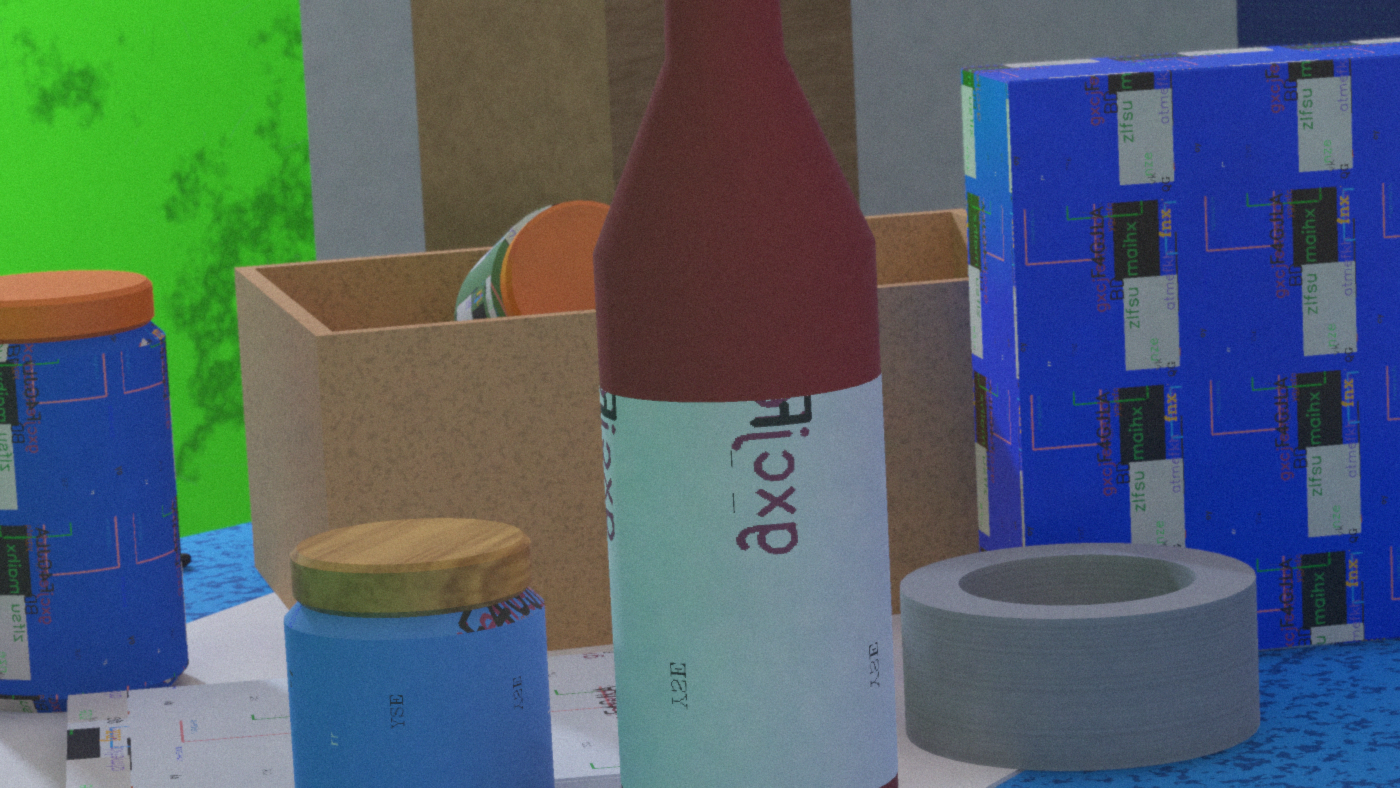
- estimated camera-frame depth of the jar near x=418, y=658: 114cm.
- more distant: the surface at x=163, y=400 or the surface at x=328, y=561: The surface at x=163, y=400.
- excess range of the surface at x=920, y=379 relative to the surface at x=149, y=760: 20cm.
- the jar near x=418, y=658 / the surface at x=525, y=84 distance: 321cm.
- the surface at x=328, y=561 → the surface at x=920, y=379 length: 40cm.
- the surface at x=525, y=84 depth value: 432cm.
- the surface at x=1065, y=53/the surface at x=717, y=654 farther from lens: The surface at x=1065, y=53.
